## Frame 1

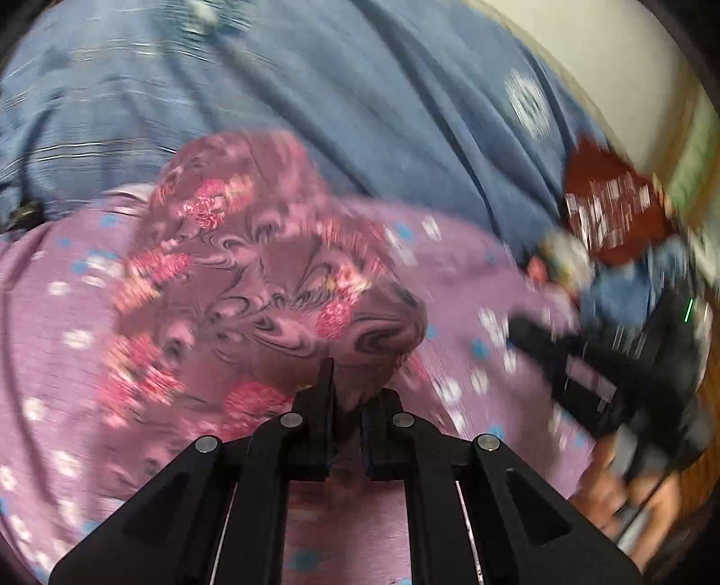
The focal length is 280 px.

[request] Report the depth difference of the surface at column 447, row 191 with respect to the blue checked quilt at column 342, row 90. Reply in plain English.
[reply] The difference in camera distance, the surface at column 447, row 191 minus the blue checked quilt at column 342, row 90, is 0.094 meters.
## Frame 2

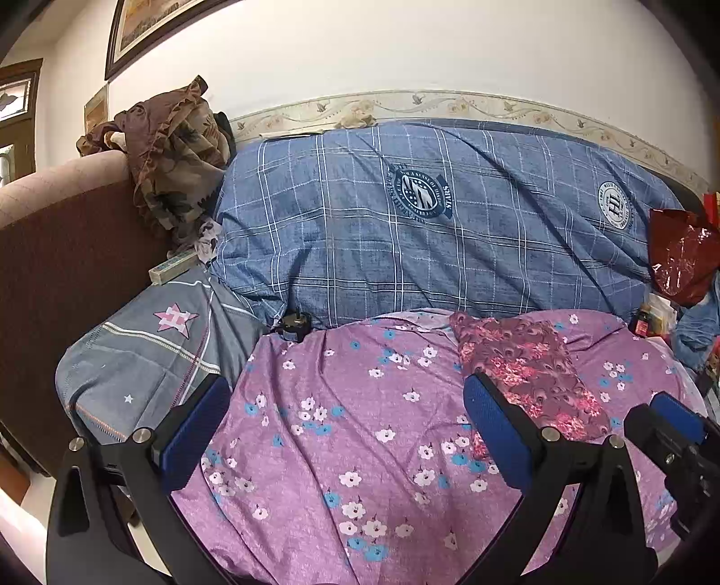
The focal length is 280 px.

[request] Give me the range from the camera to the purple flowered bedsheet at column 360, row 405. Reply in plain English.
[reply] The purple flowered bedsheet at column 360, row 405 sits 0.399 meters from the camera.
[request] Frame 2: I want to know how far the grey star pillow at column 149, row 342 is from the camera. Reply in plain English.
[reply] The camera sees the grey star pillow at column 149, row 342 at a depth of 0.408 meters.
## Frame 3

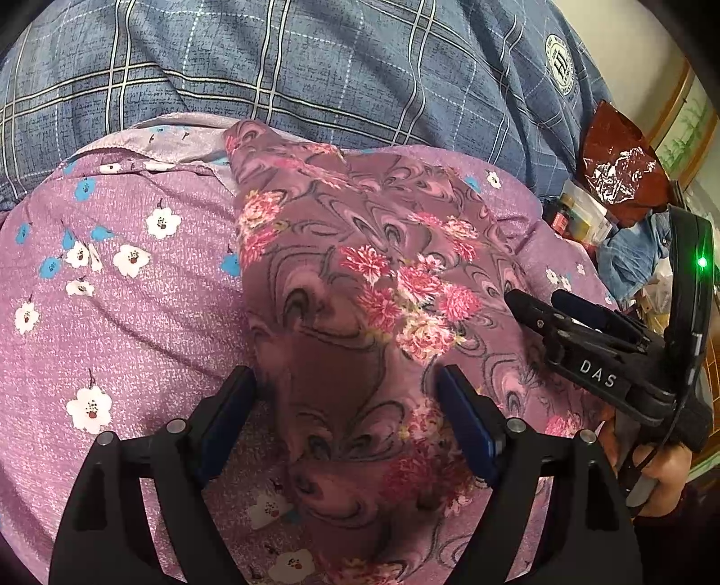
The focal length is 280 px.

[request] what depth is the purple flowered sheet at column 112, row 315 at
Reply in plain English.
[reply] The purple flowered sheet at column 112, row 315 lies at roughly 0.103 meters from the camera.
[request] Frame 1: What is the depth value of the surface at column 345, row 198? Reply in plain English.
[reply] The surface at column 345, row 198 lies at roughly 0.342 meters from the camera.
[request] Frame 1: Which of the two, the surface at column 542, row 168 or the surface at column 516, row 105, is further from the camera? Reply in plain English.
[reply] Of the surface at column 542, row 168 and the surface at column 516, row 105, the more distant from the viewpoint is the surface at column 542, row 168.
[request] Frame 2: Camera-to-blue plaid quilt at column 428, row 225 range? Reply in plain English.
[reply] In camera coordinates, the blue plaid quilt at column 428, row 225 has a depth of 0.541 meters.
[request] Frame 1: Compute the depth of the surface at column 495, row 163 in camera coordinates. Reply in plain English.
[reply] The distance from the camera to the surface at column 495, row 163 is 0.371 meters.
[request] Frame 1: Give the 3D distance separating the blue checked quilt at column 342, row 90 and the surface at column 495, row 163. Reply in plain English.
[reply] A straight line from the blue checked quilt at column 342, row 90 to the surface at column 495, row 163 would be 0.269 meters long.
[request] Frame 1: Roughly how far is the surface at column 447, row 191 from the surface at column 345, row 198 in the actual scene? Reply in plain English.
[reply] A straight line from the surface at column 447, row 191 to the surface at column 345, row 198 would be 0.158 meters long.
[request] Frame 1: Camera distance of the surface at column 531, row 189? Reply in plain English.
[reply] The surface at column 531, row 189 has a depth from the camera of 0.411 meters.
